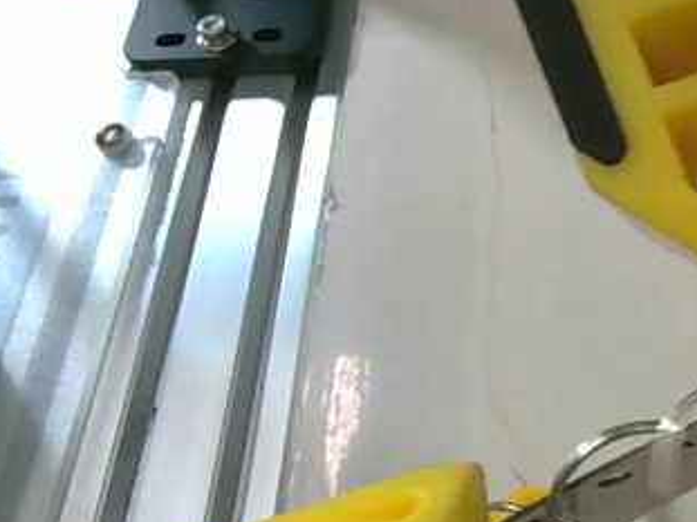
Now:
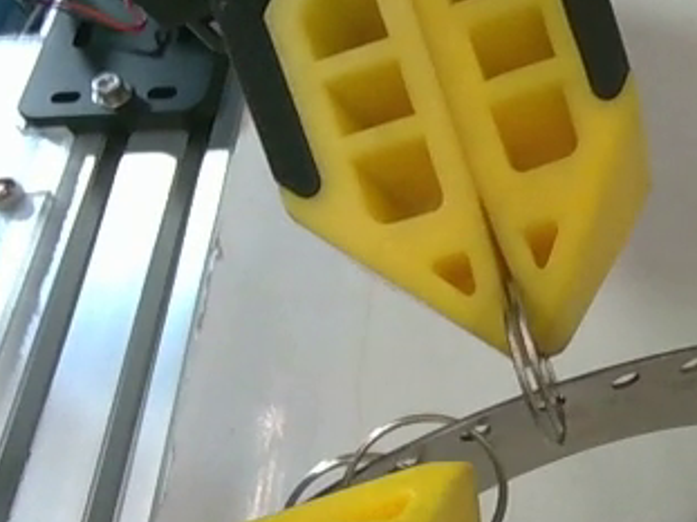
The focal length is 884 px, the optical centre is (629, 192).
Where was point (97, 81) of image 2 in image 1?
[202, 23]
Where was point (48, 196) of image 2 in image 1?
[157, 142]
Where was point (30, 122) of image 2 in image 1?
[135, 65]
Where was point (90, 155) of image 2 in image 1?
[197, 101]
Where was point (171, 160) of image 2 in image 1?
[279, 106]
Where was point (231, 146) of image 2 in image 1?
[340, 92]
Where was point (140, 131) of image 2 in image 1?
[245, 75]
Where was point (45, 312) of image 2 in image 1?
[162, 263]
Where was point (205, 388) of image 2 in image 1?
[328, 344]
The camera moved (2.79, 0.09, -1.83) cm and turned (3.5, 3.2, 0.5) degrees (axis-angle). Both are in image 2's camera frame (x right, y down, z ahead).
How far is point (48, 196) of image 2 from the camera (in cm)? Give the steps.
Same point in image 1: (157, 142)
Lens distortion: too large to triangulate
Depth ≈ 31.0 cm
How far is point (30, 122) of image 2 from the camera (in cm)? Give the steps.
Same point in image 1: (135, 65)
Lens distortion: too large to triangulate
Depth ≈ 32.5 cm
